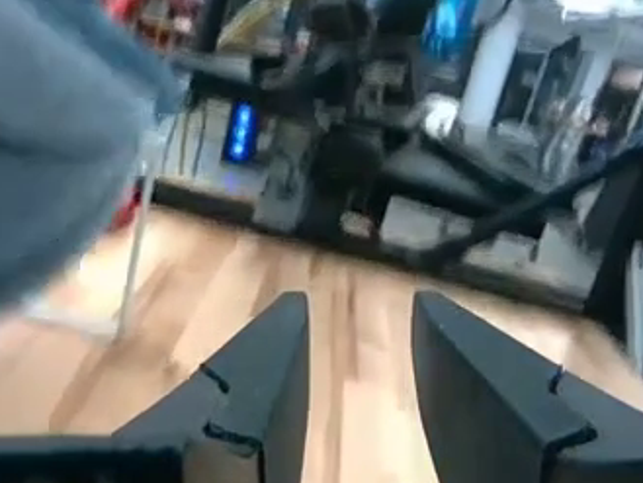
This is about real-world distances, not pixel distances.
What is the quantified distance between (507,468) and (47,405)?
329 mm

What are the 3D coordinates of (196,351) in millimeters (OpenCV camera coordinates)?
(-84, 72, 424)

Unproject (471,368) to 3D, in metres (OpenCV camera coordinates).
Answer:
(0.018, 0.015, 0.078)

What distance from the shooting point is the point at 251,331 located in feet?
0.29

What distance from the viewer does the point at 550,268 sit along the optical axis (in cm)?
81.5

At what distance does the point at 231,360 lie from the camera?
0.08 meters

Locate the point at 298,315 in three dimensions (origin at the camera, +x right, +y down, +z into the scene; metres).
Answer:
(-0.004, 0.011, 0.094)

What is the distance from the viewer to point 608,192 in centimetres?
79.3

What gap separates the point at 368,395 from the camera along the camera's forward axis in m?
0.43

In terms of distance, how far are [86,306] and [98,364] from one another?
0.07m

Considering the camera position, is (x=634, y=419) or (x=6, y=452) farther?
(x=634, y=419)

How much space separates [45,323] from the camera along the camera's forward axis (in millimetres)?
412

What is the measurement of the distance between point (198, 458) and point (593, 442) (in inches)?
1.51

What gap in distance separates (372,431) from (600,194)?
1.788ft

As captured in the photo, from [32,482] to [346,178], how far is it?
2.339ft

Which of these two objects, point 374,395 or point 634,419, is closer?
point 634,419

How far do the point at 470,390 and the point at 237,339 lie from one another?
3.1cm

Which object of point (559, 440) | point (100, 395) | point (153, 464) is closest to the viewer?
point (153, 464)

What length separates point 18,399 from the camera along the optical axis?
0.34m

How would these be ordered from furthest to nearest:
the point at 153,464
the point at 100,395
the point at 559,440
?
the point at 100,395
the point at 559,440
the point at 153,464

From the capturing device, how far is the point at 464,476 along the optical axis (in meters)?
0.08

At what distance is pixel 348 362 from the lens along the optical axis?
18.07 inches

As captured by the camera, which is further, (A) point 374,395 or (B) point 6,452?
(A) point 374,395
